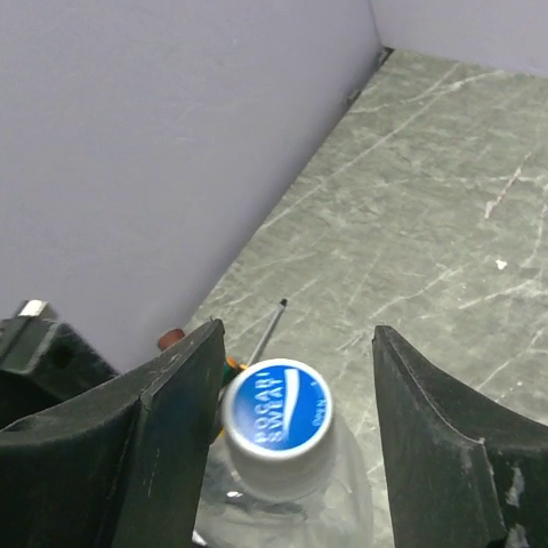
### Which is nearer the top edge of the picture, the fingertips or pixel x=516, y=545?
The fingertips are closer to the top edge than pixel x=516, y=545.

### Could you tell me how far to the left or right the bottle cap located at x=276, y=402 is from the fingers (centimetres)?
About 0.4 centimetres to the left.

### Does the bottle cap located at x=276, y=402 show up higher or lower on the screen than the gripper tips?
In the photo, the bottle cap located at x=276, y=402 appears lower than the gripper tips.

